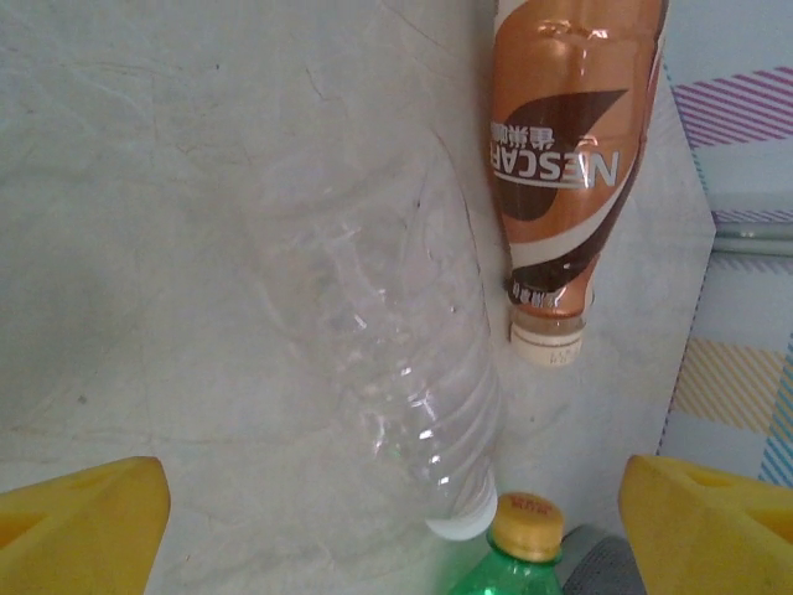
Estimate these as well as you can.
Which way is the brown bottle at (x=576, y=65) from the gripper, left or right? right
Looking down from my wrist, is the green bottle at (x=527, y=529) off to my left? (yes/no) No.
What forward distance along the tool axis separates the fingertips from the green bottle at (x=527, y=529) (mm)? 72
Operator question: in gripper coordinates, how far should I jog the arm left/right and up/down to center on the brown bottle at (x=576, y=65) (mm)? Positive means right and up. [60, 72]
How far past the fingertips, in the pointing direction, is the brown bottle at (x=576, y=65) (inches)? 4.1
